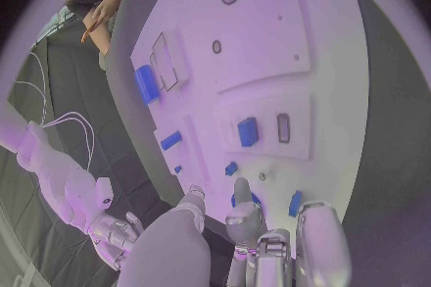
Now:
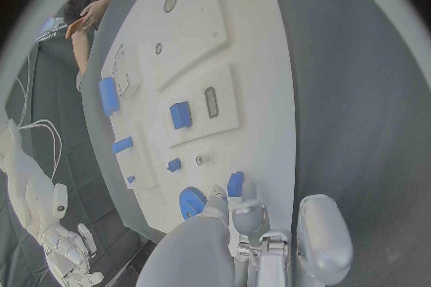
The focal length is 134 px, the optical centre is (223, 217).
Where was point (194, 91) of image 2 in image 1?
[265, 111]
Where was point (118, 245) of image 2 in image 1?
[152, 215]
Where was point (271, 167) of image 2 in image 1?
[329, 197]
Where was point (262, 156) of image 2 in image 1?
[323, 186]
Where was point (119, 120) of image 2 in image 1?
[161, 110]
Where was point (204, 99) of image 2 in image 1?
[275, 122]
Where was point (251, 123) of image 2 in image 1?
[319, 157]
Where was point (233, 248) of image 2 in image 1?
hidden
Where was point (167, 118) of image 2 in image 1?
[227, 125]
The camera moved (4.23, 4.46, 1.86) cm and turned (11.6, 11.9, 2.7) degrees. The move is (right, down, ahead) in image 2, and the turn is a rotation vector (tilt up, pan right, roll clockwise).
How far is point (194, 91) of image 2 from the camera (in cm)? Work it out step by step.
Match in image 1: (265, 111)
Lens distortion: too large to triangulate
Estimated depth ≈ 11.6 cm
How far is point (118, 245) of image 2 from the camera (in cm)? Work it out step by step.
Match in image 1: (152, 215)
Lens distortion: too large to triangulate
Estimated depth ≈ 100.7 cm
